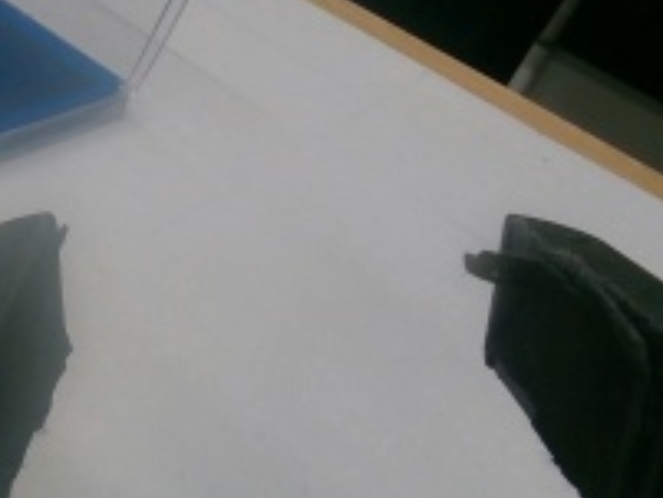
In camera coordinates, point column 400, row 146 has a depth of 15.1 inches.
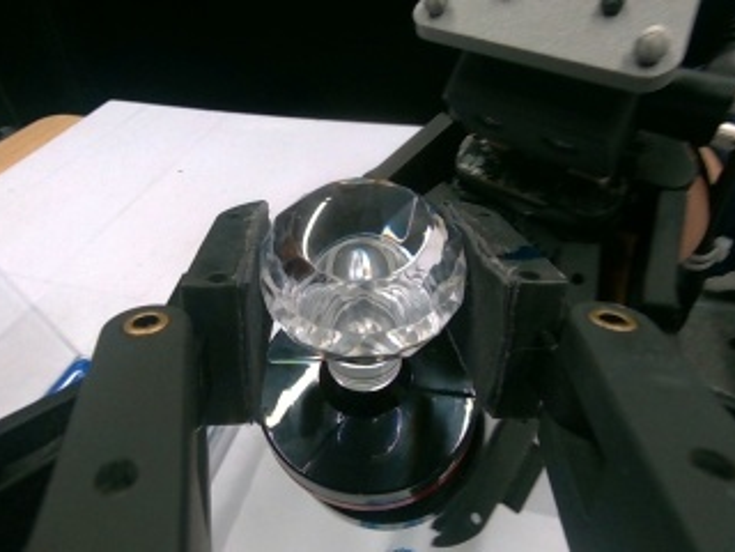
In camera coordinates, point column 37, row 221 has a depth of 14.5 inches.
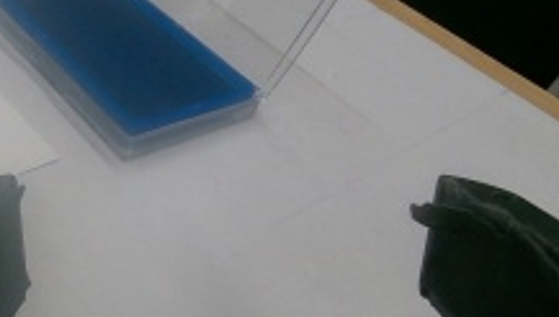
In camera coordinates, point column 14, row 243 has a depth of 3.3 inches.
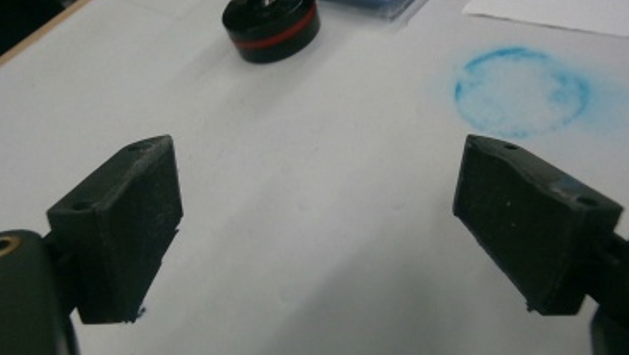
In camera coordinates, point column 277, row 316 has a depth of 4.8 inches.
